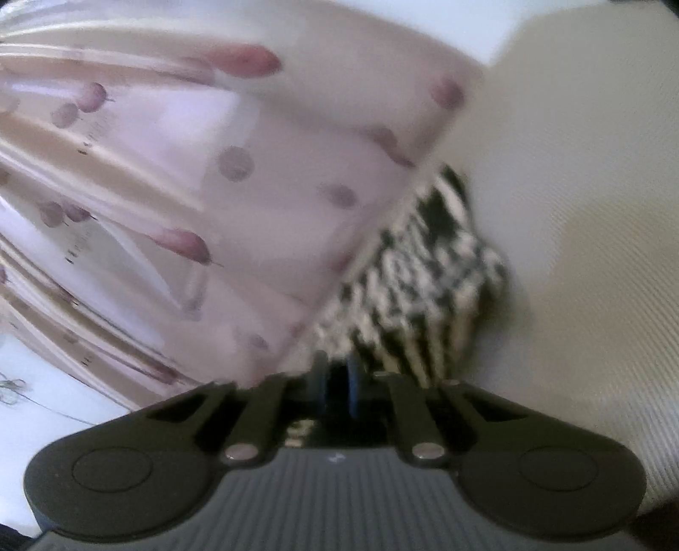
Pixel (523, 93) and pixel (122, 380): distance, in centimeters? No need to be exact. About 157 centimeters
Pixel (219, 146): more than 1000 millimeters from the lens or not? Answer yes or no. No
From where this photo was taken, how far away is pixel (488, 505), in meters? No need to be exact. About 0.04 meters
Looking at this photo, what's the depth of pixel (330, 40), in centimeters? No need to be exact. About 45 centimeters
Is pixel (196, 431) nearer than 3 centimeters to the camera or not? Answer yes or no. No
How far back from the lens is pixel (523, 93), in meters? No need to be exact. About 0.31 meters
